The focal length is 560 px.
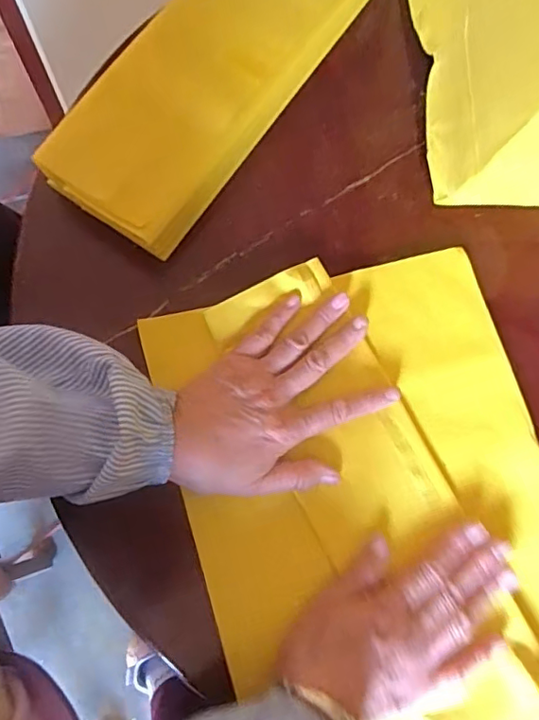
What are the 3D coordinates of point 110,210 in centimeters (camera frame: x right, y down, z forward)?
(-12.2, -11.0, 41.7)

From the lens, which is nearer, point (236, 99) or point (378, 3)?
point (236, 99)

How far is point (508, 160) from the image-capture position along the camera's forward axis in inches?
15.91

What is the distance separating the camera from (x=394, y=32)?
1.777ft

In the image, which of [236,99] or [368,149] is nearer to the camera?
[236,99]

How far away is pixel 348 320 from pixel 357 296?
0.085ft

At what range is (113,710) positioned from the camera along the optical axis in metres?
0.81

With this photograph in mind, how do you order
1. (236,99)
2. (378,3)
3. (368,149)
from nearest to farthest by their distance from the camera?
(236,99)
(368,149)
(378,3)

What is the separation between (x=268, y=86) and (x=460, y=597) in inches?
16.08

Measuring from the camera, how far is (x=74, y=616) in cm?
83.8

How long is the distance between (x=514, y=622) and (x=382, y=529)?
0.11 m

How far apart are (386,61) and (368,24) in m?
0.04

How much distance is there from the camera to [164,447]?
349mm

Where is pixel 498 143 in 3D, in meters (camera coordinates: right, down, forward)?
(0.150, -0.142, 0.389)

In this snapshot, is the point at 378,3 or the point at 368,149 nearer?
the point at 368,149

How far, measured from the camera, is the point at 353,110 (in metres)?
0.51

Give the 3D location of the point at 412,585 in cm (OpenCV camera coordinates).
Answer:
(9.7, 15.7, 38.1)

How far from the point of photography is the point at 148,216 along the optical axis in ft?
1.37

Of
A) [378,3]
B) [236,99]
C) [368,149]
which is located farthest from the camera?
[378,3]

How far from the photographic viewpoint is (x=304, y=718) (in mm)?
320

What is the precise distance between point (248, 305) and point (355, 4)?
28.4cm

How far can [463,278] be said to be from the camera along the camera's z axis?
46.7 centimetres

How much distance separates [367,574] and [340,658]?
58mm
